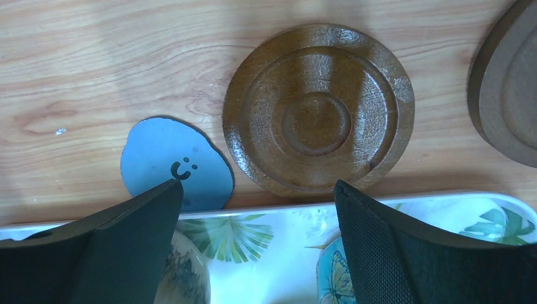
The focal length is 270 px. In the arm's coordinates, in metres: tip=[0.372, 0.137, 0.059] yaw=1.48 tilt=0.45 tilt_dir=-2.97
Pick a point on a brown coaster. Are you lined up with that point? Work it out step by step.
Brown coaster: pixel (318, 115)
Where the gripper would land: (264, 157)
Offset right in the image ≈ 0.032 m
Offset up in the image ≈ 0.031 m
Image right, in the arm's axes = (cos(yaw), sin(yaw)) = (cos(1.48), sin(1.48)) = (0.091, 0.996)
Image up, in the arm's axes = (-sin(yaw), cos(yaw)) = (-0.996, 0.091)
Move = offset right · image right + offset up · image up = 0.032 · (0.091, 0.996) + 0.031 · (-0.996, 0.091) = (-0.028, 0.035) m
Goal = tip + move = (0.372, 0.137) + (-0.028, 0.035) = (0.344, 0.172) m
Distance to move = √((-0.028)² + 0.035²) = 0.045 m
Lined up (within 0.02 m)? 0.045 ≥ 0.02, so no
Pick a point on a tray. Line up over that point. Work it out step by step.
Tray: pixel (261, 245)
Where the gripper would land: (264, 157)
Offset right in the image ≈ -0.002 m
Offset up in the image ≈ -0.077 m
Image right, in the arm's axes = (cos(yaw), sin(yaw)) = (cos(1.48), sin(1.48)) = (0.091, 0.996)
Image up, in the arm's axes = (-sin(yaw), cos(yaw)) = (-0.996, 0.091)
Move = offset right · image right + offset up · image up = -0.002 · (0.091, 0.996) + (-0.077) · (-0.996, 0.091) = (0.077, -0.009) m
Goal = tip + move = (0.372, 0.137) + (0.077, -0.009) = (0.449, 0.128) m
Distance to move = √(0.077² + (-0.009)²) = 0.078 m
Lined up already (within 0.02 m)? 0.078 ≥ 0.02, so no
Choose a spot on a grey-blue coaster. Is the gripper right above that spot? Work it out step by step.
Grey-blue coaster: pixel (168, 151)
Where the gripper would land: (264, 157)
Offset right in the image ≈ -0.066 m
Offset up in the image ≈ 0.000 m
Image right, in the arm's axes = (cos(yaw), sin(yaw)) = (cos(1.48), sin(1.48)) = (0.091, 0.996)
Image up, in the arm's axes = (-sin(yaw), cos(yaw)) = (-0.996, 0.091)
Move = offset right · image right + offset up · image up = -0.066 · (0.091, 0.996) + 0.000 · (-0.996, 0.091) = (-0.006, -0.066) m
Goal = tip + move = (0.372, 0.137) + (-0.006, -0.066) = (0.366, 0.071) m
Distance to move = √((-0.006)² + (-0.066)²) = 0.066 m
Lined up (within 0.02 m)? 0.066 ≥ 0.02, so no
